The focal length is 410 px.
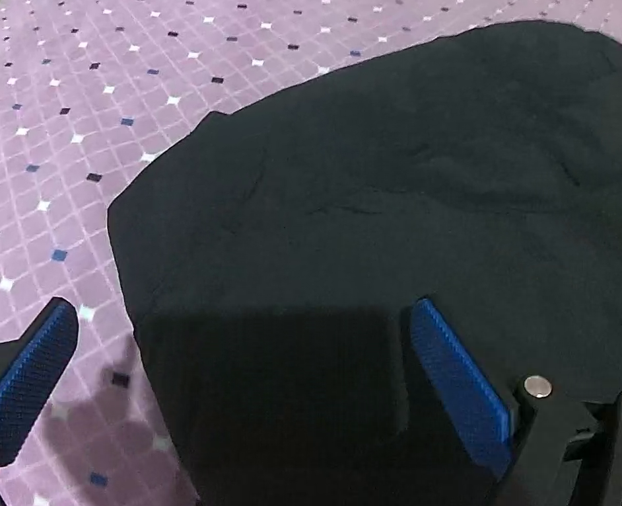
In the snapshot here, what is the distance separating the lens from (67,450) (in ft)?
0.485

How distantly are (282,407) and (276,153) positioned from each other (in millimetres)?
99

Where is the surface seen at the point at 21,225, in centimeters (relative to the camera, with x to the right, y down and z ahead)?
(-16.3, -1.1, 19.1)

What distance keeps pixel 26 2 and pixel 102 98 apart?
0.234 metres

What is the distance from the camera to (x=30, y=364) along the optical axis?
0.248ft

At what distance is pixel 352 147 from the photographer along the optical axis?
6.60 inches

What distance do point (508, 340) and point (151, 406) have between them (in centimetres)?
14.8

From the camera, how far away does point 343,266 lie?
145mm

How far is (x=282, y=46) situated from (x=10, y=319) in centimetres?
26.4

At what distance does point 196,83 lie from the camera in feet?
0.839

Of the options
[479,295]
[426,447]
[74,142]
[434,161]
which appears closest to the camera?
[426,447]

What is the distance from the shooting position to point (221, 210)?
15.8 centimetres

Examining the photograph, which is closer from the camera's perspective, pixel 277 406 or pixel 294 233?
pixel 277 406

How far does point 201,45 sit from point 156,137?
0.099 m

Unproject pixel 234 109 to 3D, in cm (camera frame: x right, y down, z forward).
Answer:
(-4.8, -9.1, 24.8)

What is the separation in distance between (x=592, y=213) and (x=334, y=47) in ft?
0.733

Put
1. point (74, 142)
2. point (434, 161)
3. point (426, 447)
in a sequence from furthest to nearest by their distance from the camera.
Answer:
point (74, 142)
point (434, 161)
point (426, 447)

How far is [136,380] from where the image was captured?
0.169m

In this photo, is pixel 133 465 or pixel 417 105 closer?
pixel 133 465

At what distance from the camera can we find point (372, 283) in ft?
0.468

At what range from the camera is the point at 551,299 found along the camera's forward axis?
0.143 metres

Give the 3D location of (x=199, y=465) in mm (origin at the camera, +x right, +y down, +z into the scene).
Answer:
(-36, 77, 128)

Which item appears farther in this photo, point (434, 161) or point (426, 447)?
point (434, 161)
